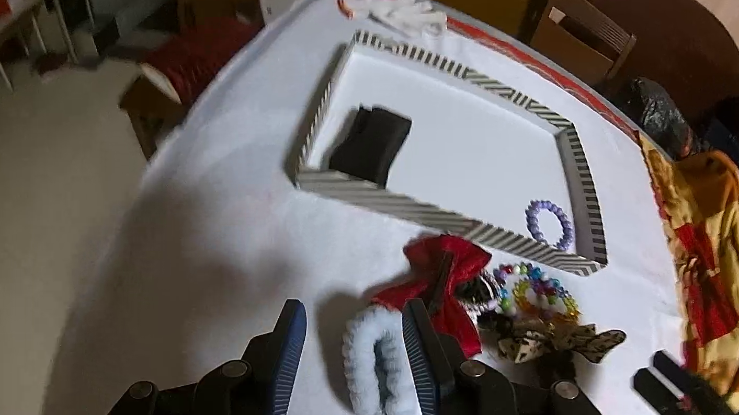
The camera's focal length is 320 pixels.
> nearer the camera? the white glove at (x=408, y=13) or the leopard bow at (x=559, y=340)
the leopard bow
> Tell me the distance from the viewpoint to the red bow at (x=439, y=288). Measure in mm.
220mm
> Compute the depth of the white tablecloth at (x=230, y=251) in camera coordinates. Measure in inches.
9.0in
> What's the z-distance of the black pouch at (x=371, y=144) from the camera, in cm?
26.5cm
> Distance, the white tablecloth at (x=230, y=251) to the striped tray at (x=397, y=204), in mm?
135mm
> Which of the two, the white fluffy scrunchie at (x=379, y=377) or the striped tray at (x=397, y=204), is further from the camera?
the striped tray
